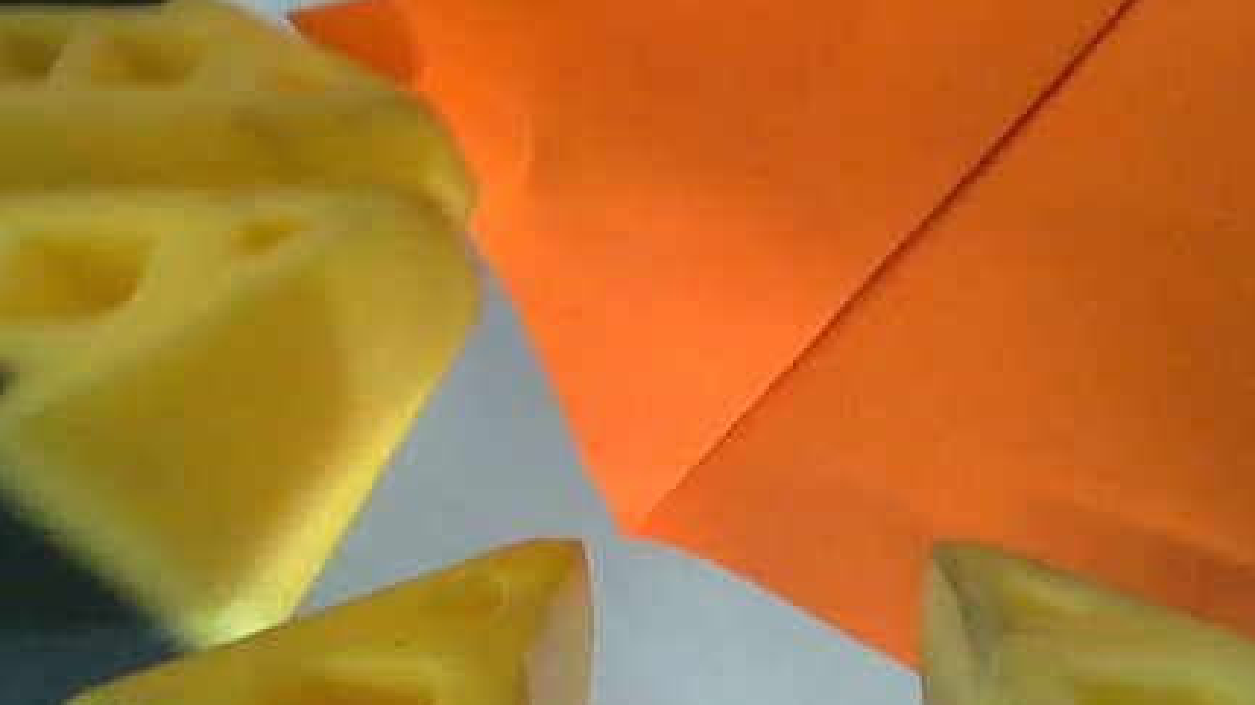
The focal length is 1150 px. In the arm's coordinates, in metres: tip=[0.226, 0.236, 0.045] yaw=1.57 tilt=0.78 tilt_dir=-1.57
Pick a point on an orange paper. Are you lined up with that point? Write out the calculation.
Orange paper: pixel (852, 80)
Where the gripper would land, going straight down: (1003, 407)
Error right in the picture ≈ -0.021 m
Error up in the picture ≈ 0.029 m
Picture right, in the arm's axes = (cos(yaw), sin(yaw)) = (cos(1.57), sin(1.57)) = (0.001, 1.000)
Picture up, in the arm's axes = (-sin(yaw), cos(yaw)) = (-1.000, 0.001)
Move = error right * picture right + error up * picture up = -0.021 * (0.001, 1.000) + 0.029 * (-1.000, 0.001) = (-0.029, -0.021) m
Goal = tip + move = (0.226, 0.236) + (-0.029, -0.021) = (0.197, 0.215) m
Distance to move = sqrt((-0.029)^2 + (-0.021)^2) = 0.036 m
Lined up (within 0.02 m)? 0.036 >= 0.02, so no
